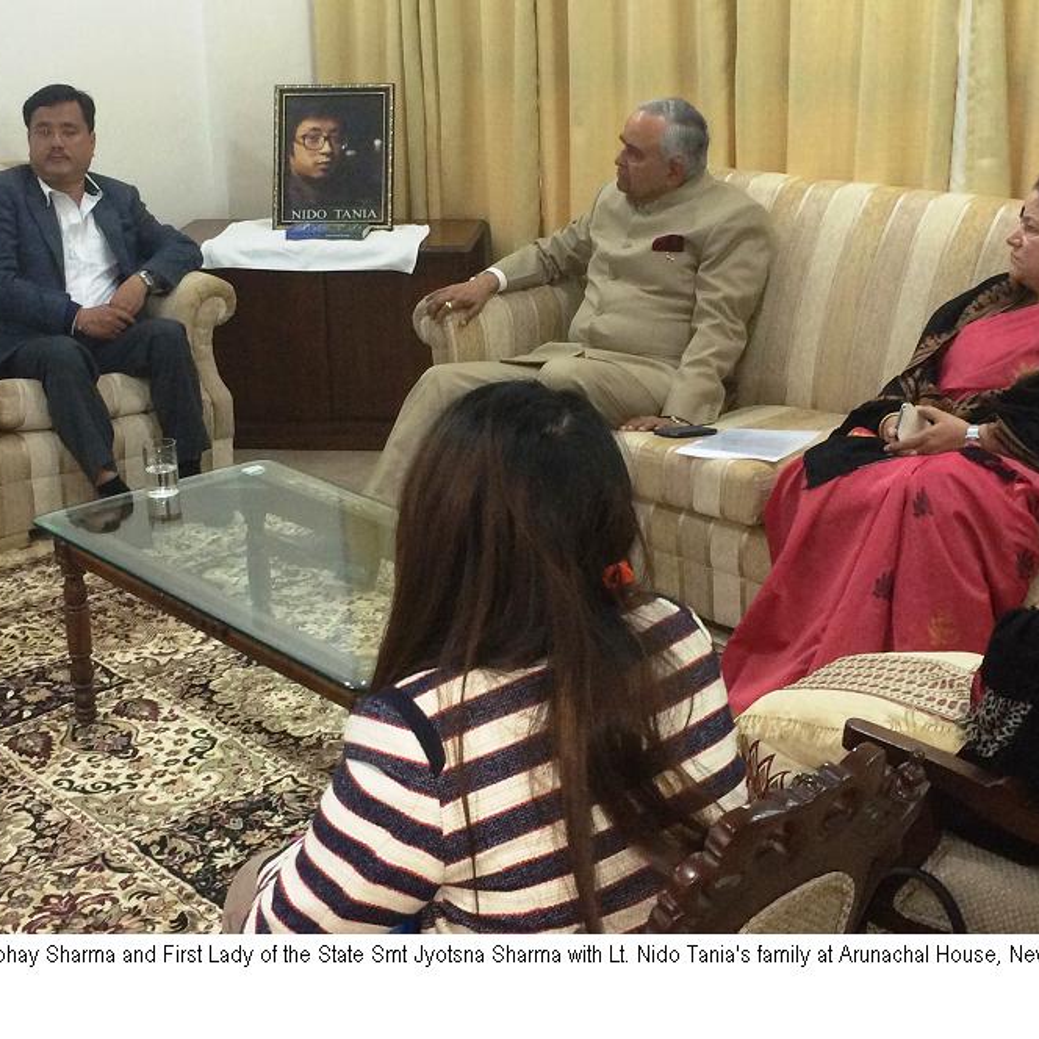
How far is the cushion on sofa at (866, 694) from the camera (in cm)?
207.4
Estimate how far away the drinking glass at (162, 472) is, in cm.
327.9
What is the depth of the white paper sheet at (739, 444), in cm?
337.5
